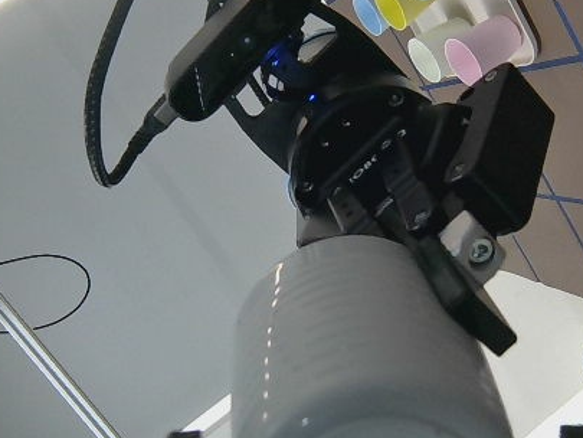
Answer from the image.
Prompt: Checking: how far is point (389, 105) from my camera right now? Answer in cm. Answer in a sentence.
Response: Seen from the camera, point (389, 105) lies at a depth of 26.9 cm.

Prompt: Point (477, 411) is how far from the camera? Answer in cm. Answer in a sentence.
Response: Measured from the camera, point (477, 411) is 13.9 cm away.

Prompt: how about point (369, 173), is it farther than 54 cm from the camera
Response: no

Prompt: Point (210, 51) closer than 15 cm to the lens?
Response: no

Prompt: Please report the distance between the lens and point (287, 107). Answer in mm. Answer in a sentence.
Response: The camera sees point (287, 107) at a depth of 303 mm.

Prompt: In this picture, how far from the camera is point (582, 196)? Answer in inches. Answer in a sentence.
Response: The range from the camera to point (582, 196) is 40.2 in.

